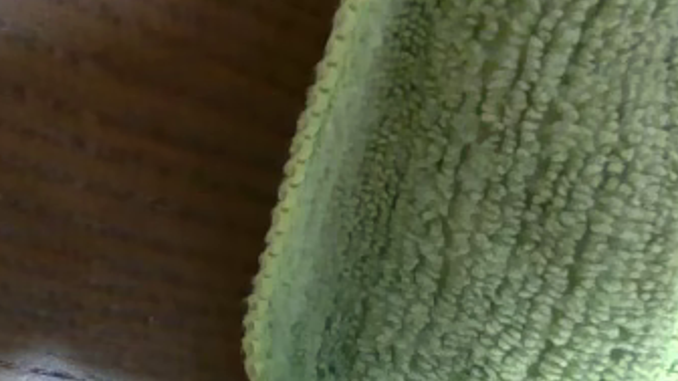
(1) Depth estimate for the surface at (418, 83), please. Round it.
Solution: Its depth is about 9 centimeters.
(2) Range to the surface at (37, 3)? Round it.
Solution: About 7 centimeters.
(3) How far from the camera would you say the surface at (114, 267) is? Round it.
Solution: It's roughly 8 centimeters from the lens.
